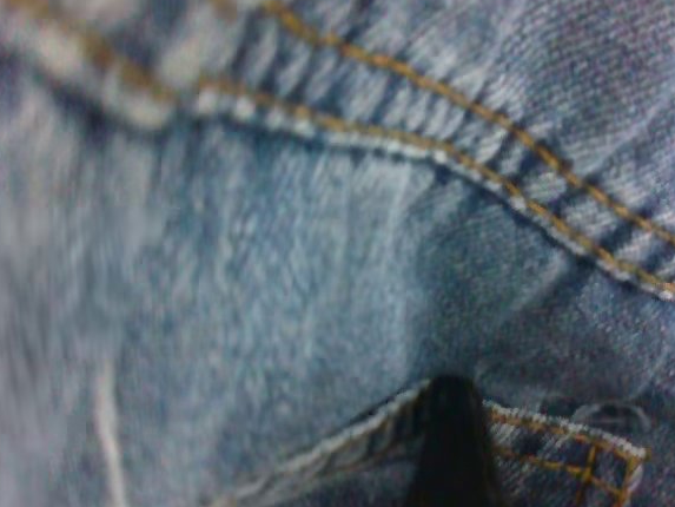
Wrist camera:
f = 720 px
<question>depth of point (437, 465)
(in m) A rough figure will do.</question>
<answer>0.10 m</answer>
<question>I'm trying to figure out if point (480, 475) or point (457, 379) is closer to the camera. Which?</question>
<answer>point (480, 475)</answer>
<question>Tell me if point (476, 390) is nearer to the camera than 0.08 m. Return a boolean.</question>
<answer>false</answer>
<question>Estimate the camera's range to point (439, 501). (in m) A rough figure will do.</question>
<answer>0.09 m</answer>
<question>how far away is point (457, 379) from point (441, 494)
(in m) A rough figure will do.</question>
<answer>0.04 m</answer>
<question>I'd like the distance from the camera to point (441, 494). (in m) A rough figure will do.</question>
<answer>0.09 m</answer>
